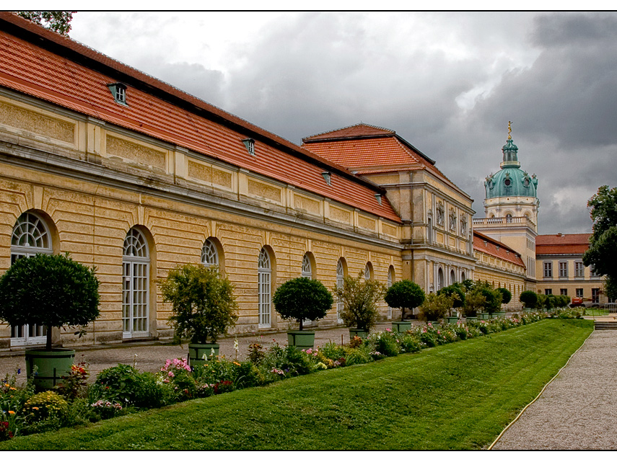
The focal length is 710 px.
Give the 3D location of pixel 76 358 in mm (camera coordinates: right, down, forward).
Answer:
(-4842, 2670, 14927)

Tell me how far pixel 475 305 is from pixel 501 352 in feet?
43.0

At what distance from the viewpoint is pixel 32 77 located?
1695 centimetres

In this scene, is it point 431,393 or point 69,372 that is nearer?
point 69,372

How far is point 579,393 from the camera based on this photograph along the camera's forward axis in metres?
15.2

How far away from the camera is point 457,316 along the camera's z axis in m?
35.8

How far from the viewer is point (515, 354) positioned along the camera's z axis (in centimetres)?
2363

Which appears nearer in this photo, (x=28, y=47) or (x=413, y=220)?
(x=28, y=47)

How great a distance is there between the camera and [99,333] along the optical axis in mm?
17732

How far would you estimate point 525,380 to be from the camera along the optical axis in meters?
17.6

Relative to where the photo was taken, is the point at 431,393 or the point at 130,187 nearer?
the point at 431,393

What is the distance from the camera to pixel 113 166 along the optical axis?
18.7m

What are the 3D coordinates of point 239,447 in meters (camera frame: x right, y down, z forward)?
(-0.87, 2.76, 9.09)

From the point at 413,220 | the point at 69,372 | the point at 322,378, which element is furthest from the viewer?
the point at 413,220

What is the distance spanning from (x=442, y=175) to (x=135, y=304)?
3578cm

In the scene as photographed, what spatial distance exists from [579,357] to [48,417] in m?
19.9

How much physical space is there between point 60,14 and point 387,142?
27.4 metres

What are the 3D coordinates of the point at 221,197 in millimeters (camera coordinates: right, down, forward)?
(-2864, -1123, 23624)

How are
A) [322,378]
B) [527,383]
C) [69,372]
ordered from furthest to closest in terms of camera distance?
[527,383] → [322,378] → [69,372]

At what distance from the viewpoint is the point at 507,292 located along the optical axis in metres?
53.4

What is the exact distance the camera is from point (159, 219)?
20.4 m

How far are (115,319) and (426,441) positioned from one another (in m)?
10.3

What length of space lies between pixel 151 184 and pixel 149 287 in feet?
9.58
